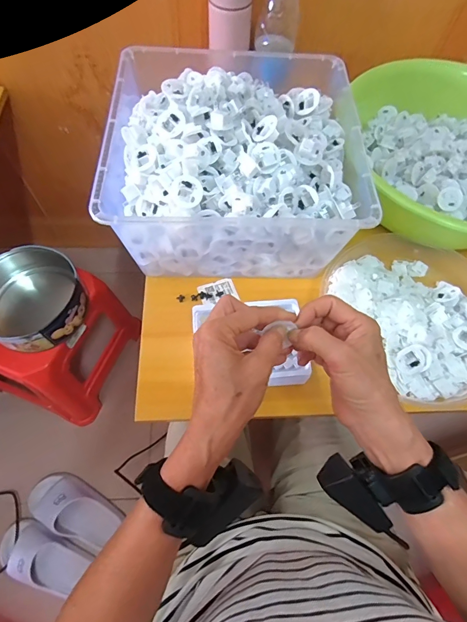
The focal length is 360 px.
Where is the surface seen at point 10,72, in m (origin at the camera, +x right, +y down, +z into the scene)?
(-0.397, -0.426, 0.646)

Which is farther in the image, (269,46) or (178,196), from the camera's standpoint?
(269,46)

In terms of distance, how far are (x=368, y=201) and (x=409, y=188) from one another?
0.18m

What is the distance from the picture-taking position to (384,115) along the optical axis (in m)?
0.58

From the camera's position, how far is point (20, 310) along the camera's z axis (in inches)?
29.23

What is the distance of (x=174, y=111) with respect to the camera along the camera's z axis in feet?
1.36

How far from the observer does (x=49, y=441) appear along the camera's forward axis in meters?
0.96

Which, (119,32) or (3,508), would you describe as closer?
(119,32)

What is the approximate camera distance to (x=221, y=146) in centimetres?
40.4

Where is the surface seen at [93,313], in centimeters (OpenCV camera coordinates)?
(-30.2, 0.6, 78.3)

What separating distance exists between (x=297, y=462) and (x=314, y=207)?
33.4 cm

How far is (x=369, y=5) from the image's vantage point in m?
0.56

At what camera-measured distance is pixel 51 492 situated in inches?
31.06

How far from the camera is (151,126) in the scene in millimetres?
432

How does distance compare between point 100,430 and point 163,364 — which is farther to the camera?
point 100,430

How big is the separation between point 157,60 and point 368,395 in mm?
502

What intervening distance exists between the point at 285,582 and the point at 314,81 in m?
0.63

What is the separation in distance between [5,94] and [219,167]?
20.20 inches

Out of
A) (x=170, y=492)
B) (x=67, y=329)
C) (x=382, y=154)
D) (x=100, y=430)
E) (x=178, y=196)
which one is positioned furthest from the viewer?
(x=100, y=430)

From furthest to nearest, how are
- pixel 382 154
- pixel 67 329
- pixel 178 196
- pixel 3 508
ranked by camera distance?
pixel 3 508, pixel 67 329, pixel 382 154, pixel 178 196

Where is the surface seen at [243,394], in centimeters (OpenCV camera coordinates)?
(0.7, 6.0, 26.0)

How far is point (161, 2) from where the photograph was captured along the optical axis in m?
0.57

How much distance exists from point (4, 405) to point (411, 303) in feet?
3.18
